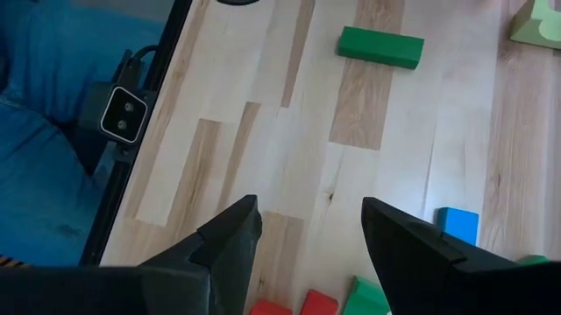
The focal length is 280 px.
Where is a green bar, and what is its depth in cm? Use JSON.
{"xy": [380, 47], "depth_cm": 25.9}
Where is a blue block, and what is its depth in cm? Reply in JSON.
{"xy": [457, 221], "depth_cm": 21.5}
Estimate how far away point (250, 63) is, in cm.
29.2
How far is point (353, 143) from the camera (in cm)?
25.5
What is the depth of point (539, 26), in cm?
23.6
